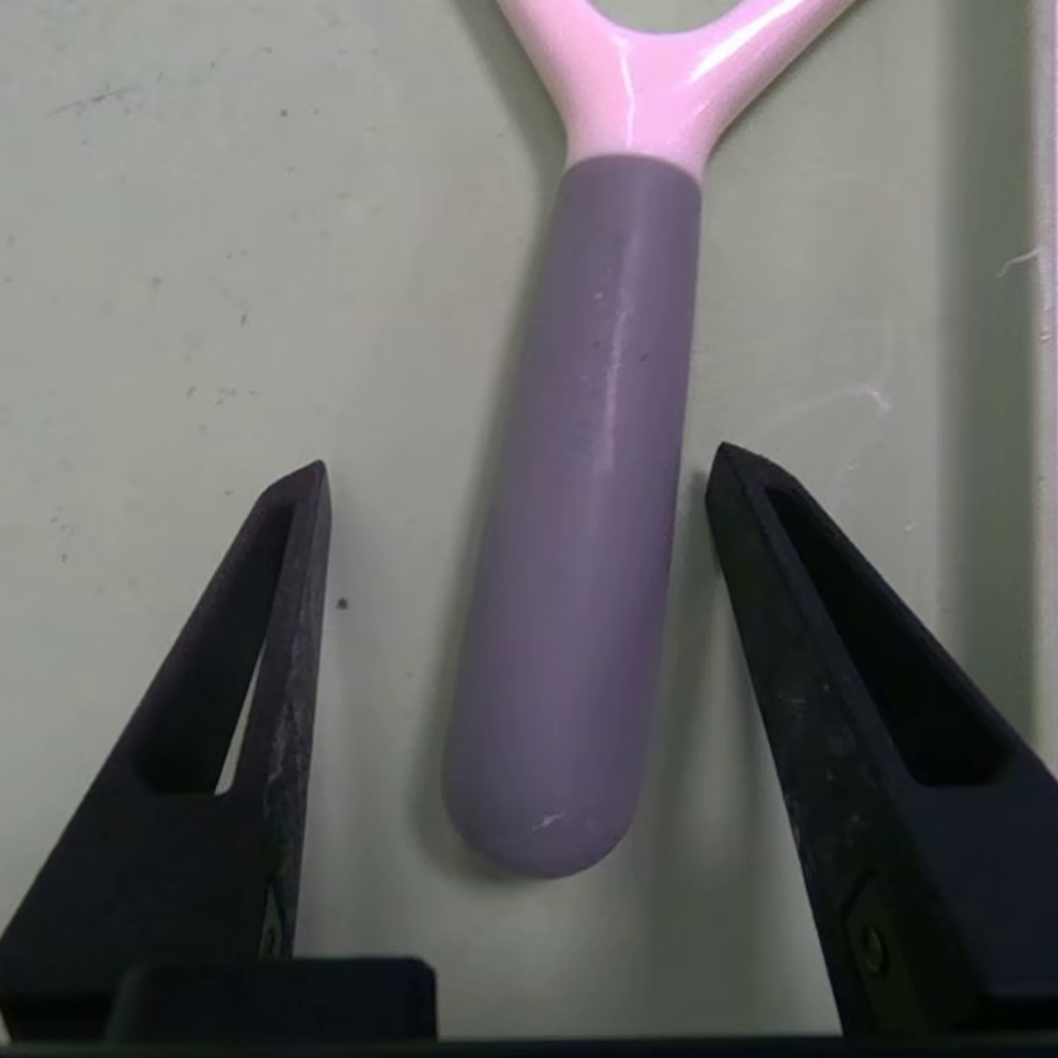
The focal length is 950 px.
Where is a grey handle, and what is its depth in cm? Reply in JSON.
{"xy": [557, 678], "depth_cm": 11.6}
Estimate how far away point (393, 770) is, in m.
0.150
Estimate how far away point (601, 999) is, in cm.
14.2
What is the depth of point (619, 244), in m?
0.128
